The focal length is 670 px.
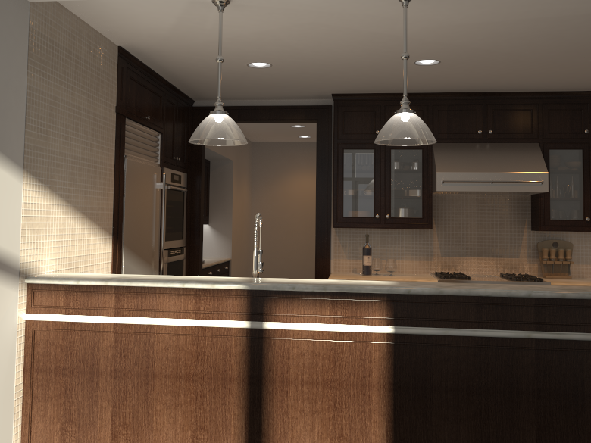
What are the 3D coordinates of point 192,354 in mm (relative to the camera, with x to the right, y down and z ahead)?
(-501, 644, 3293)

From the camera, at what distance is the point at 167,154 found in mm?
5808

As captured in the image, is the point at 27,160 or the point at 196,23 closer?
the point at 27,160

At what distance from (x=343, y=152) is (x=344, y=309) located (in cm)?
318

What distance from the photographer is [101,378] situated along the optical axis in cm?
333

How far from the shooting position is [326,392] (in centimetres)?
323

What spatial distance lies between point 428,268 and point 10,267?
418 cm

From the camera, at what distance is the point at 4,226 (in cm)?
313

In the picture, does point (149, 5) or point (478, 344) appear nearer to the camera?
point (478, 344)

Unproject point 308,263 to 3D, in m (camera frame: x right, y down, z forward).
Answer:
(0.20, 0.62, 10.10)

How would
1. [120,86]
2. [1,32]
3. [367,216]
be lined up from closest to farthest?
[1,32]
[120,86]
[367,216]

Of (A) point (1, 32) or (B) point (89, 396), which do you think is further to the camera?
(B) point (89, 396)

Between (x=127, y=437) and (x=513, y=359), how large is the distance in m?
1.87

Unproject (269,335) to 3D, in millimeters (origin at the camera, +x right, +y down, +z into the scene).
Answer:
(-127, 542, 3248)

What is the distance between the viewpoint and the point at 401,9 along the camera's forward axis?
3.71 metres

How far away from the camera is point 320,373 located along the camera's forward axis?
3.23m

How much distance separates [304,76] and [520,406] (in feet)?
10.6

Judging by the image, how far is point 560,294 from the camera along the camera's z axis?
311 centimetres

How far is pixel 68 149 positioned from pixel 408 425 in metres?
2.36

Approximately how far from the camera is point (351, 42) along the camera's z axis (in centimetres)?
440

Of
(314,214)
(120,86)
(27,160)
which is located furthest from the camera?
(314,214)

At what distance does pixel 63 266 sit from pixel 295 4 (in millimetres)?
1972

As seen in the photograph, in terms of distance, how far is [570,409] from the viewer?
313cm
